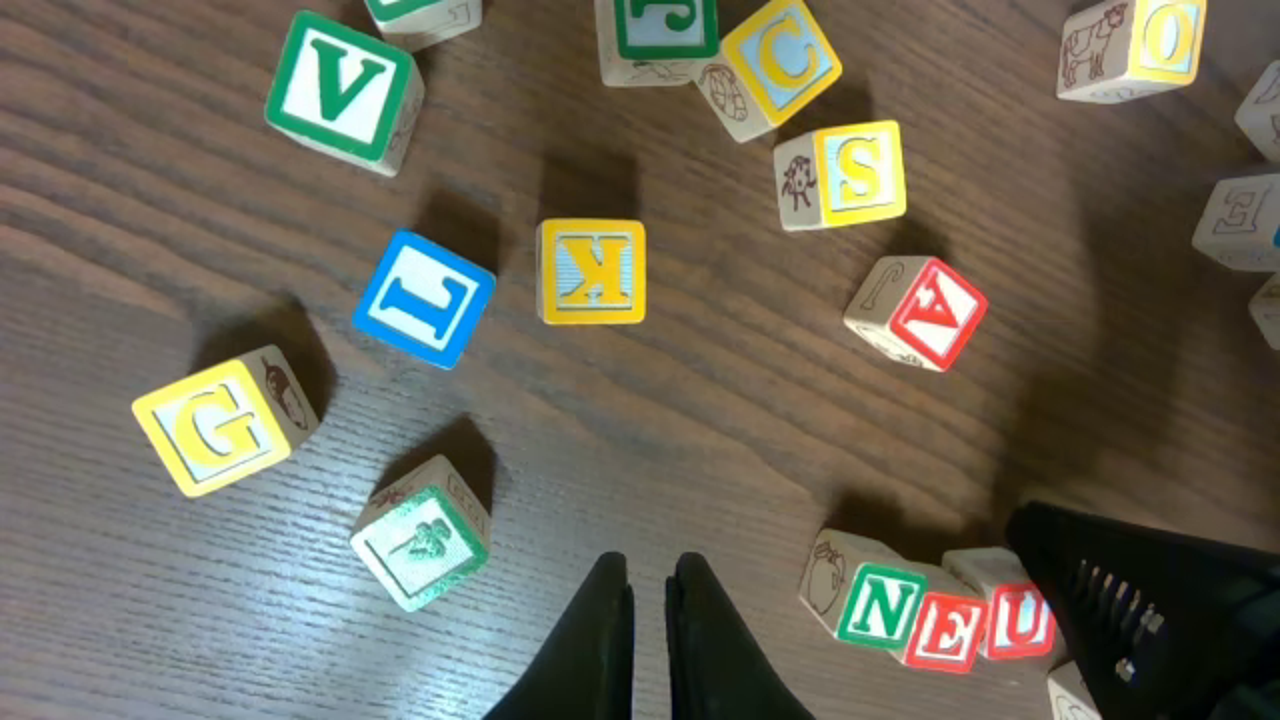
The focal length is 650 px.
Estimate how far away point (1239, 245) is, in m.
0.257
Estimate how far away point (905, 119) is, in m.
0.235
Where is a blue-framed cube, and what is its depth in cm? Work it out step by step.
Position in the image: (429, 293)
Edges: (374, 275), (475, 325)
Apparent span = sqrt((475 - 374)**2 + (325 - 275)**2) = 113 px
Real span ~ 3.0 cm
Distance = focal length * real span / apparent span = 650 * 3.0 / 113 = 17.3 cm
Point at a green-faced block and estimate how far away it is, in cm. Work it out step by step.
Position in the image: (891, 589)
Edges: (871, 647), (895, 568)
Apparent span = sqrt((895 - 871)**2 + (647 - 568)**2) = 83 px
Real span ~ 3.0 cm
Distance = focal length * real span / apparent span = 650 * 3.0 / 83 = 23.5 cm
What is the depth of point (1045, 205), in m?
0.254
